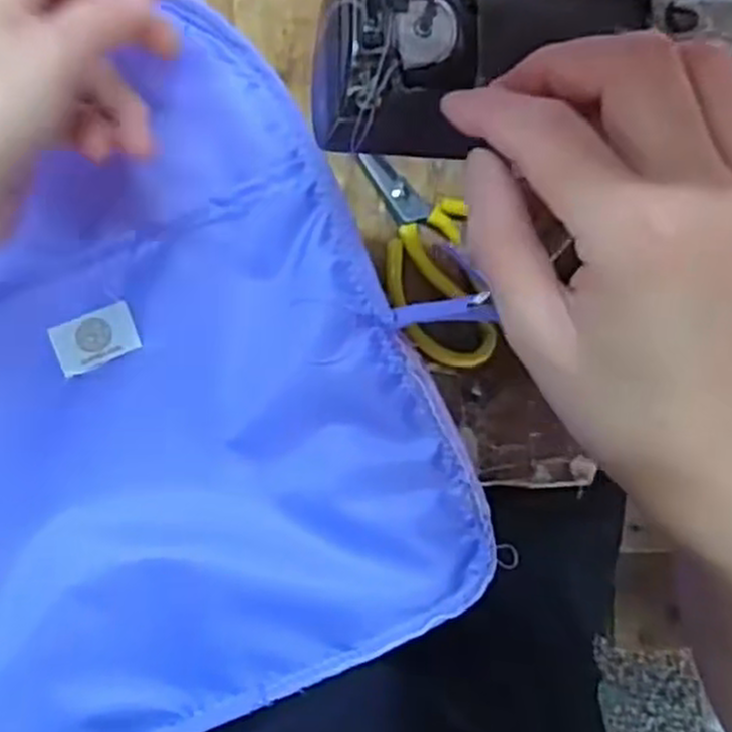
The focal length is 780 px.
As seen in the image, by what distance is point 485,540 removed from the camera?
394mm

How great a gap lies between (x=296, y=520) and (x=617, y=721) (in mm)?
1146

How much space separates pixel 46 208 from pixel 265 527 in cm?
18.7

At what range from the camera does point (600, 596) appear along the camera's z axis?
64.4cm

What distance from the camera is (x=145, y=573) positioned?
37.8 cm

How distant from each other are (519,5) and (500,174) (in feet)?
0.288

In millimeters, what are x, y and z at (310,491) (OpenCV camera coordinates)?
(-29, 65, 398)

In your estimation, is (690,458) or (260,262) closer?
(690,458)

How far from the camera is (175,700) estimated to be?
37.7 cm

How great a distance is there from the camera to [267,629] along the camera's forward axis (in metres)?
0.390

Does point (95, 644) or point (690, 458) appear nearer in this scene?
point (690, 458)

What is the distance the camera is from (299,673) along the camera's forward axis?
0.385 metres

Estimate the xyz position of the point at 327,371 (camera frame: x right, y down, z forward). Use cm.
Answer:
(-2.0, 0.3, 39.0)

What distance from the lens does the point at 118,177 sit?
14.27 inches

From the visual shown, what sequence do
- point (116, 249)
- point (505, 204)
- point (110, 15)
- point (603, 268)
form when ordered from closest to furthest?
1. point (603, 268)
2. point (505, 204)
3. point (110, 15)
4. point (116, 249)

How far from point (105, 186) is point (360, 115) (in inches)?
5.39

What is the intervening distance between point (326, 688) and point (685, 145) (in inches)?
11.52

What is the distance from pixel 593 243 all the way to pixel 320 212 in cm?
18.8

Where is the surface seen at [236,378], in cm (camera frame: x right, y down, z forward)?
(-6.5, 0.6, 38.9)

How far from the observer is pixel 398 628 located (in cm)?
39.5

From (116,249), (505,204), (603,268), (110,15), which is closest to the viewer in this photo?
(603,268)

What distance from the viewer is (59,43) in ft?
0.891

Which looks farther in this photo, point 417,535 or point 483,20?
point 417,535
